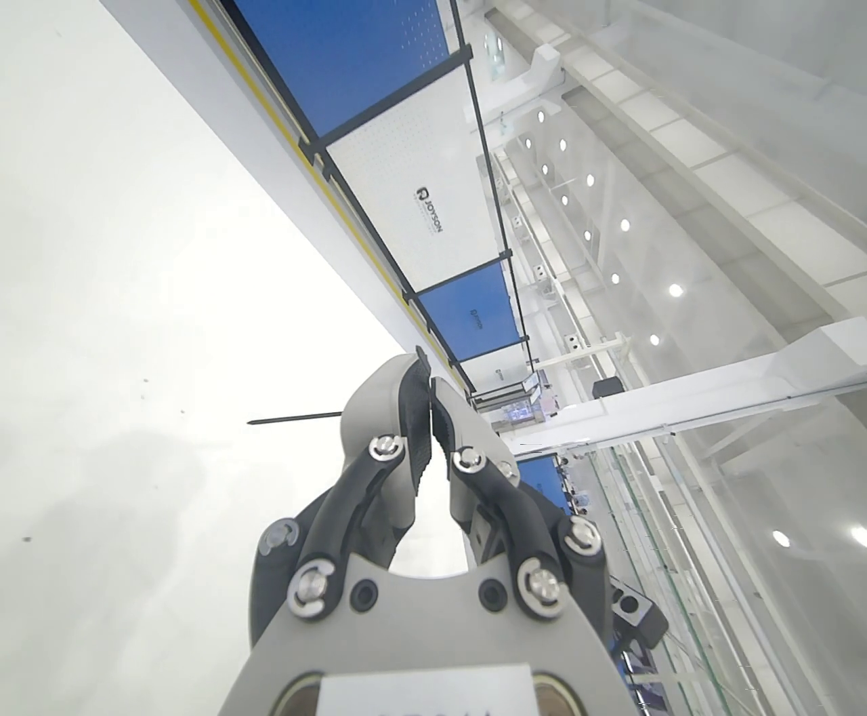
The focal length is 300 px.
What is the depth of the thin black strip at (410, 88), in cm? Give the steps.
Real size ≈ 106.6 cm
Endpoints: (312, 152), (471, 50)
Apparent size = √((471 - 312)² + (152 - 50)²) = 189 px
Depth = focal length × real size / apparent size = 300 × 106.6 / 189 = 169.2 cm
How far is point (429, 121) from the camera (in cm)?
178.3
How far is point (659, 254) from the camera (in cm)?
434.9
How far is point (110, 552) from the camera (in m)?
0.155
